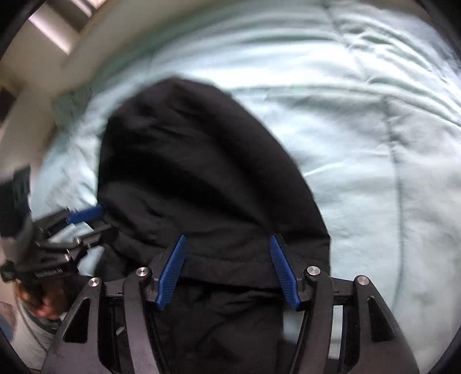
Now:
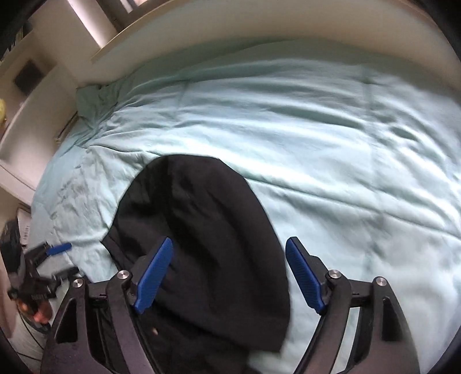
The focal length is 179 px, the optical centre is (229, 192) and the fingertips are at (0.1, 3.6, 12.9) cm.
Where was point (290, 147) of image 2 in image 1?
[265, 63]
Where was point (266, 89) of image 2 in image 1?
[229, 30]
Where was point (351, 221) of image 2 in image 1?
[354, 108]
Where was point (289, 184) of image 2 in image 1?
[271, 86]
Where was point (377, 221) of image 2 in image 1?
[383, 105]
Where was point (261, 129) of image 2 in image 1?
[232, 58]
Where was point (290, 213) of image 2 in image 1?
[279, 112]
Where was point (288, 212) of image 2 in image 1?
[277, 112]
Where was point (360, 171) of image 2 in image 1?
[346, 68]
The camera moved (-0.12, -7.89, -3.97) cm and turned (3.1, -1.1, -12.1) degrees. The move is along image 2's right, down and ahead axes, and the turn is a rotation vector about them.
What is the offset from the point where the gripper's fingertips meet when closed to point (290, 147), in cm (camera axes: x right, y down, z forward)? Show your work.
In image 1: (265, 63)
Lens distortion: too large to triangulate
Depth by eye ~ 22.0 cm
Right of the camera ~ 8.0 cm
Down from the camera ~ -5.9 cm
From the fingertips = (right, down, depth) - fingertips = (8.0, -5.9, 22.0) - (0.1, 3.6, 12.9) = (7.9, -9.5, 9.1) cm
Between the fingers? no
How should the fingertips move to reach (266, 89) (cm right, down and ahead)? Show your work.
In image 1: (229, 30)
Lens distortion: too large to triangulate
Depth by eye ~ 25.5 cm
Right of the camera ~ 6.1 cm
Down from the camera ~ -17.1 cm
From the fingertips = (right, down, depth) - fingertips = (6.1, -17.1, 25.5) - (0.1, 3.6, 12.9) = (6.0, -20.7, 12.6) cm
Between the fingers? no
